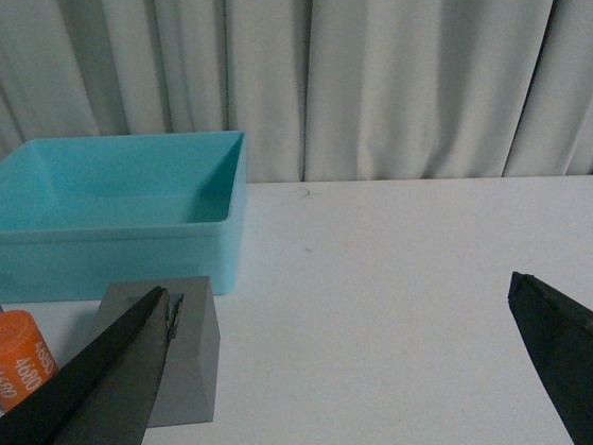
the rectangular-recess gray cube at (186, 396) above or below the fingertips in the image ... below
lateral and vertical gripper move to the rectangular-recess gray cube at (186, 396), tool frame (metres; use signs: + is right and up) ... [-0.088, -0.228]
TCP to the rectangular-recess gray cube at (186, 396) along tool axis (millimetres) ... 127
